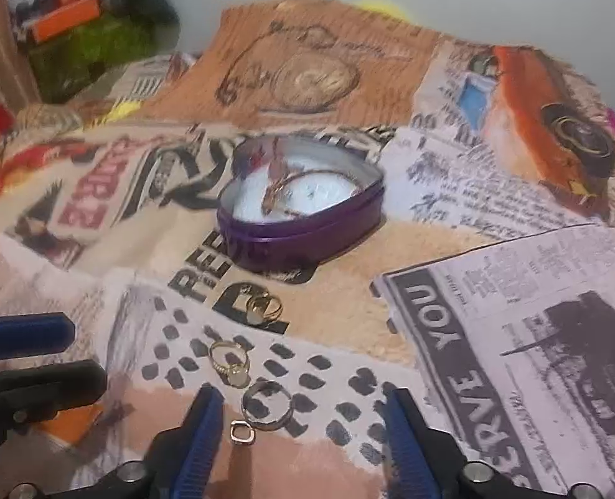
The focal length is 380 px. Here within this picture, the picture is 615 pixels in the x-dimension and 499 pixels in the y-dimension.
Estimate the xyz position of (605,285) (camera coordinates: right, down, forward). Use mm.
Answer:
(197, 16, 198)

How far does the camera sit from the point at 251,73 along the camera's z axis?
54.4 centimetres

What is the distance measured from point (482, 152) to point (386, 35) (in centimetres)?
37.0

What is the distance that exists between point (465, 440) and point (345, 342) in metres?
0.071

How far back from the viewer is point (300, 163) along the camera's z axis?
0.253m

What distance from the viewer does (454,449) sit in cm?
8.1

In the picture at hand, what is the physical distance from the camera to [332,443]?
0.138 meters

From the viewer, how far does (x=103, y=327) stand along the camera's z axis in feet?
0.562

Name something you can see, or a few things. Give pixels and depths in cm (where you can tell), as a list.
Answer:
- silver ring [271,404]
- small gold ring [241,430]
- purple heart tin [303,204]: 22.2 cm
- printed cloth [498,328]: 17.8 cm

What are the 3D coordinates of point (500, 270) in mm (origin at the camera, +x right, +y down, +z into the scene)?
(115, 9, 210)

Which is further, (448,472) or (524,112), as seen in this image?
(524,112)

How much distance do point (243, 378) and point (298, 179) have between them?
0.131 meters

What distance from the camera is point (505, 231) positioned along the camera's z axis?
232 millimetres

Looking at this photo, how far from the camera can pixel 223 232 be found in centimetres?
21.1

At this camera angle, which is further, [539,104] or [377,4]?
[377,4]

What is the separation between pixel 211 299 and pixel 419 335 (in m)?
0.106

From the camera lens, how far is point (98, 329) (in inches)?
6.68

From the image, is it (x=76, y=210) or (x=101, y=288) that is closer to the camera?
(x=101, y=288)
